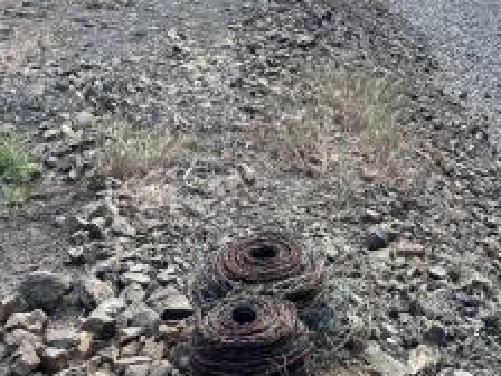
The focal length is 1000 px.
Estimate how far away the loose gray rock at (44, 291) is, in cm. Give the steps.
Edges: (17, 289), (71, 288)
Real size ≈ 30.6 cm
Size in pixels = √((71 − 17)² + (289 − 288)²) = 54 px
Distance from the camera = focal length × real size / size in pixels = 1000 × 30.6 / 54 = 566.7 cm
